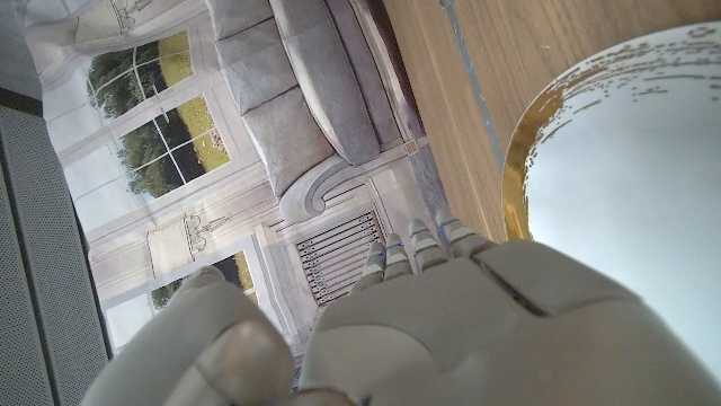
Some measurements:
lens-to-spot at <88, 186> distance	59.5 cm
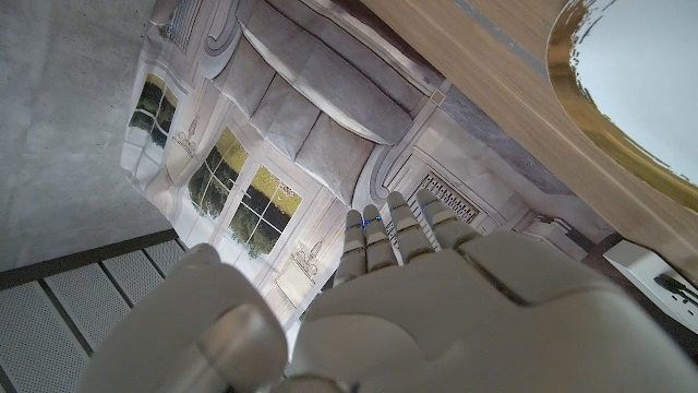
lens-to-spot at <313, 163> distance	64.5 cm
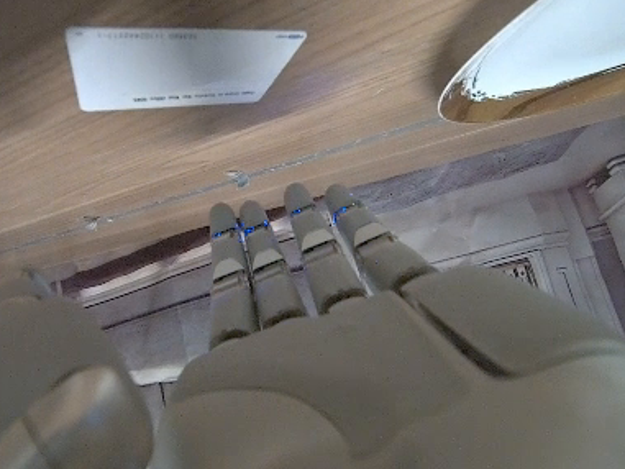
lens-to-spot at <23, 154> distance	16.4 cm
